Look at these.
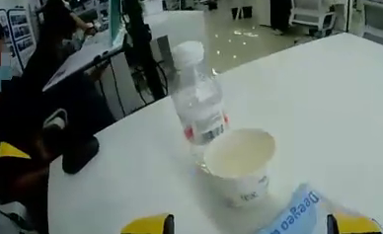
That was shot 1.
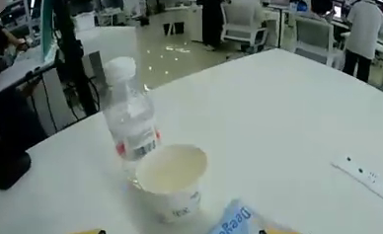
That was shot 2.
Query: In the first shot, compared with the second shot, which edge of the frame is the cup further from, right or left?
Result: left
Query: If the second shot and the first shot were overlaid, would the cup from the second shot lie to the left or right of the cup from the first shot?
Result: left
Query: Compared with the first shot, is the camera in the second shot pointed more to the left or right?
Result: right
